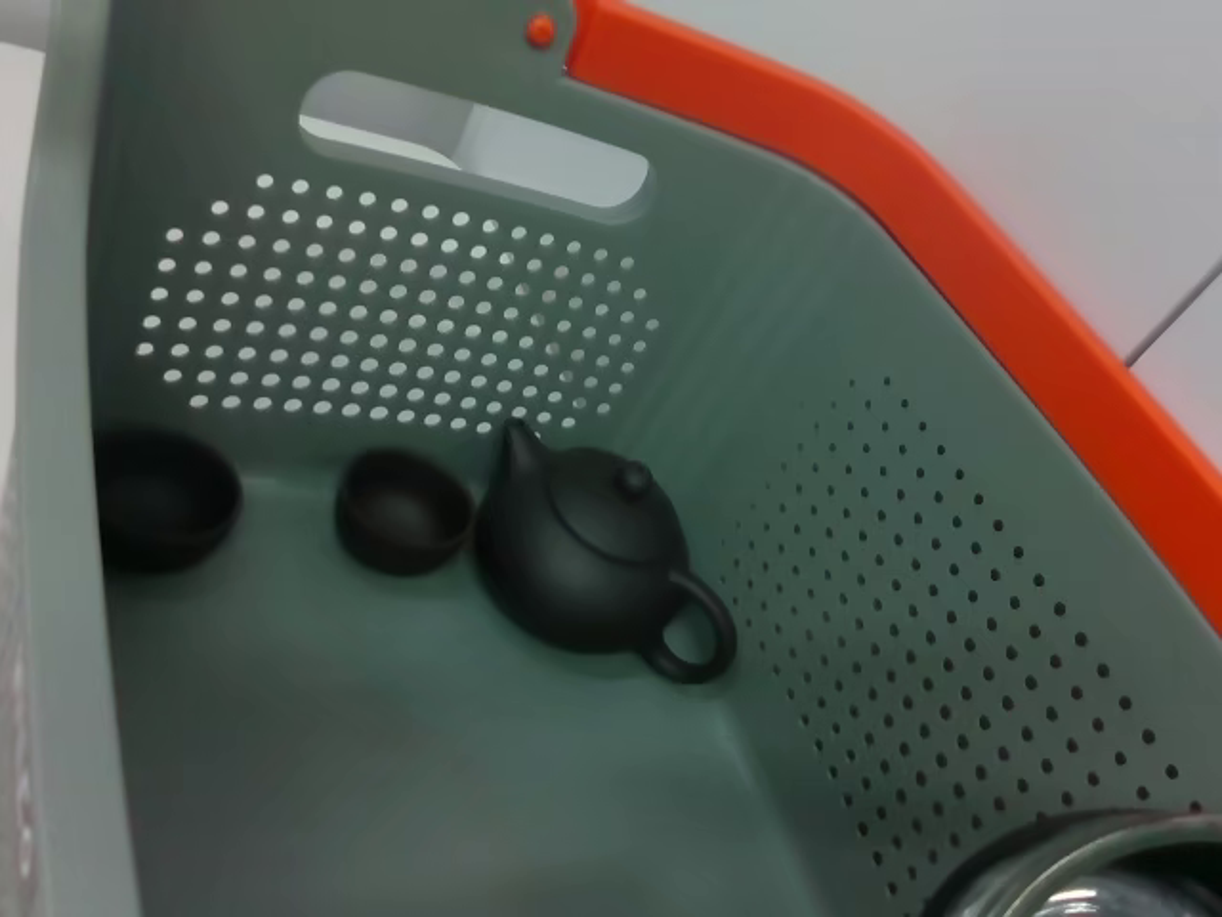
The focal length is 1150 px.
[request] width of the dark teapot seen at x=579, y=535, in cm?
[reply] 9 centimeters
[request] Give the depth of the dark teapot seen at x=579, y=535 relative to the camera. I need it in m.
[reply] 0.40 meters
